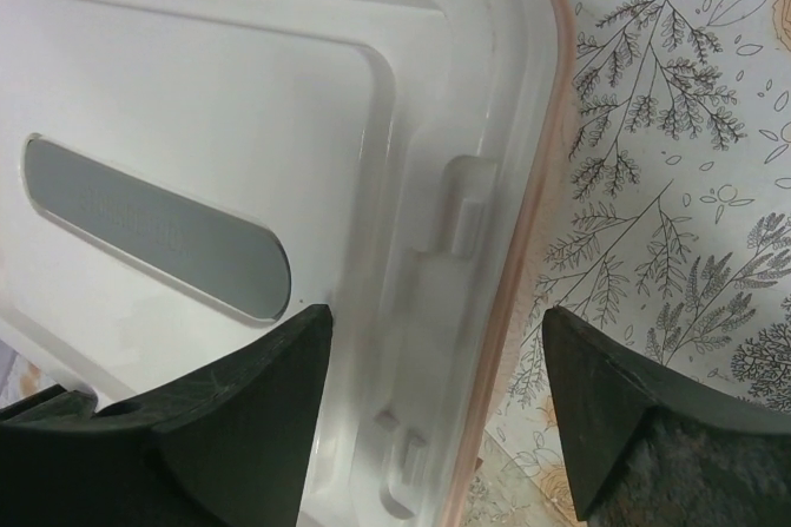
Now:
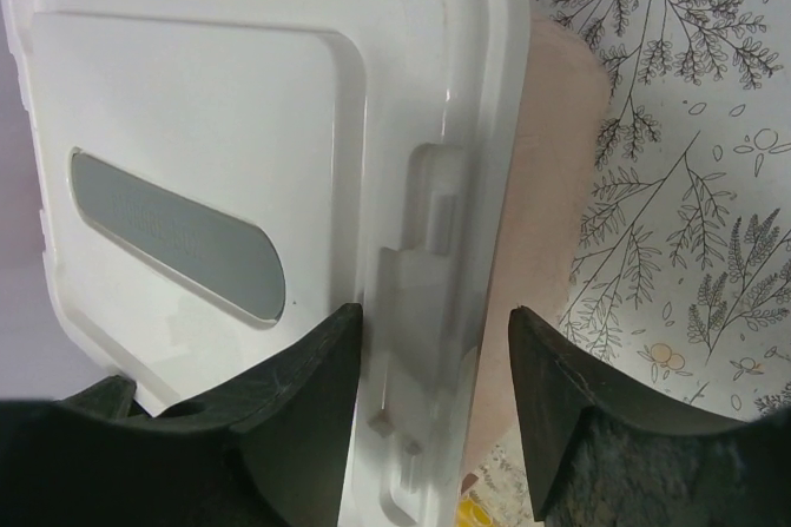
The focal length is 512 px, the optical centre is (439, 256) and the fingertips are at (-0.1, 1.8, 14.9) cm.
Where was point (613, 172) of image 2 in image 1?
[593, 206]
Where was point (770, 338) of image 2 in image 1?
[713, 361]
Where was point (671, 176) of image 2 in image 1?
[644, 215]
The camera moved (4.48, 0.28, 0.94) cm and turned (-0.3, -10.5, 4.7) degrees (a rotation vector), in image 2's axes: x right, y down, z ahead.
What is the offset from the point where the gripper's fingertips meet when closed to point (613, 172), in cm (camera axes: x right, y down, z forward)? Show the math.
In image 1: (593, 206)
Lens distortion: small
Without the rotation = (593, 206) rotated by (0.3, 10.5, -4.7) degrees = (697, 182)
Shift in x = 697 - 613 = 84 px
Pixels from centre = 697 - 439 = 258 px
Depth = (focal length * move right - pixels from centre * move ahead) / shift = (512 * 4.48 - 258 * 0.94) / 84 = (2293.76 - 242.52) / 84 = 2051.24 / 84 = 24.4 cm
Right of the camera = (x - centre x) * depth / focal length = (613 - 439) * 24.4 / 512 = 8.3 cm
Down from the camera = (y - centre y) * depth / focal length = (172 - 256) * 24.4 / 512 = -4.0 cm
From the fingertips = (right, down, depth) - fingertips = (8.3, -4.0, 24.4) - (-0.1, 1.8, 14.9) = (8.4, -5.8, 9.5) cm
Would closing now pinch that exact spot? no
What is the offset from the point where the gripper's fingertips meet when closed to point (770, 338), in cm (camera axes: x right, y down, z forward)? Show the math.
In image 1: (713, 361)
Lens distortion: small
Without the rotation = (713, 361) rotated by (0.3, 10.5, -4.7) degrees = (857, 342)
Shift in x = 857 - 770 = 87 px
Pixels from centre = 857 - 439 = 418 px
Depth = (focal length * move right - pixels from centre * move ahead) / shift = (512 * 4.48 - 418 * 0.94) / 87 = (2293.76 - 392.92) / 87 = 1900.84 / 87 = 21.8 cm
Right of the camera: about 14.3 cm
Down from the camera: about 3.5 cm
From the fingertips = (right, down, depth) - fingertips = (14.3, 3.5, 21.8) - (-0.1, 1.8, 14.9) = (14.4, 1.7, 6.9) cm
Would closing now pinch that exact spot? no
